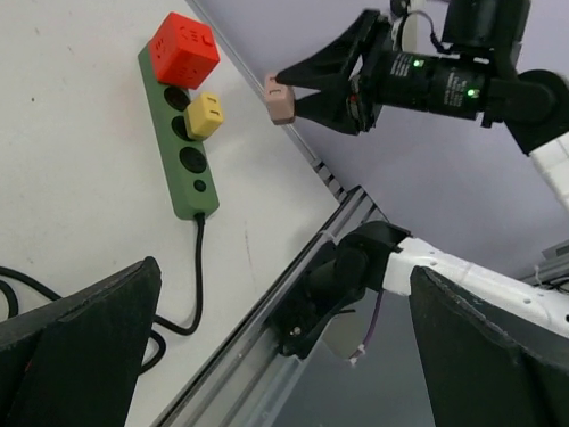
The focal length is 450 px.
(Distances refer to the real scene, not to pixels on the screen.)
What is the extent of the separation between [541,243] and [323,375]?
17.56 inches

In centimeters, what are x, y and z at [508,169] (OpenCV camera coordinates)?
(35.9, -7.1, 70.0)

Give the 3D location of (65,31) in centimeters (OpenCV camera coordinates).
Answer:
(-26.0, -21.6, 53.7)

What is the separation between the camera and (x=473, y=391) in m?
0.093

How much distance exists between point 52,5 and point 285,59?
37.5 centimetres

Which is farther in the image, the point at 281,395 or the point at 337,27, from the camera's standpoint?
the point at 337,27

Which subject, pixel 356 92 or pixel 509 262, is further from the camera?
pixel 509 262

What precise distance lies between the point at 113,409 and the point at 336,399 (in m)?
0.487

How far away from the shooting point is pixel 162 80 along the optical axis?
1.820 ft

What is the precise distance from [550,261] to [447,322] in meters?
0.734

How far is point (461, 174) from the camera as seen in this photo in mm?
738

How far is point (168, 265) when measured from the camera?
0.484 metres

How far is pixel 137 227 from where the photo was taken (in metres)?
0.480

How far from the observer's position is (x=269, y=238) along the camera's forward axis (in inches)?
23.99

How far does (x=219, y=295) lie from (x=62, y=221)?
0.181 meters

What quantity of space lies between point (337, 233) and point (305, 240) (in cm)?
7.8

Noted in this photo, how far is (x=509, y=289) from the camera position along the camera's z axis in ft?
1.442

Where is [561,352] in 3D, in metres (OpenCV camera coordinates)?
(0.049, 0.024, 0.075)

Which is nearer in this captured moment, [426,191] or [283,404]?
[283,404]

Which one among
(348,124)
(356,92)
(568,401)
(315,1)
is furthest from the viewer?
(315,1)

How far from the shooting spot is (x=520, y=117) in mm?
385

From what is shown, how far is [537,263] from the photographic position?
747 millimetres

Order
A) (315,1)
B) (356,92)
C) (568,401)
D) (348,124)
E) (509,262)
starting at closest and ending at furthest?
1. (568,401)
2. (356,92)
3. (348,124)
4. (315,1)
5. (509,262)
